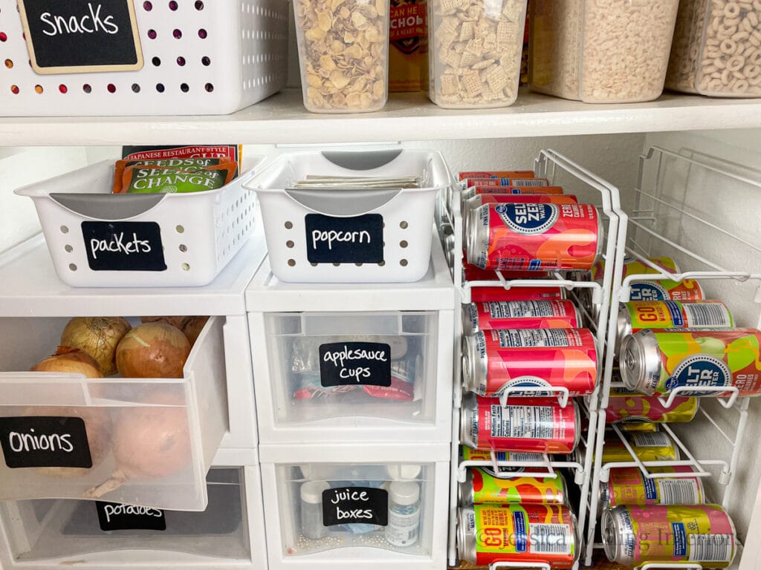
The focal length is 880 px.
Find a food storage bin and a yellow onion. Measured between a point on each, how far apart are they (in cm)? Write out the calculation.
Food storage bin: at (139, 229), depth ~ 86.2 cm
Yellow onion: at (149, 442), depth ~ 79.8 cm
Difference across the image ~ 19.9 cm
Depth difference = 86.2 - 79.8 = 6.4 cm
Straight-line distance = sqrt(difference across the image**2 + depth difference**2) = sqrt(19.9**2 + 6.4**2) = 20.9 cm
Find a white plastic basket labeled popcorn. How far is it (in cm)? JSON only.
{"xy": [351, 214], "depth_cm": 85.0}
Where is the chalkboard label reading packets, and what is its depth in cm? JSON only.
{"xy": [123, 246], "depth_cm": 86.8}
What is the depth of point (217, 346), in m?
0.900
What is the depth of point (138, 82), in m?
0.795
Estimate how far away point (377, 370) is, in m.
0.909
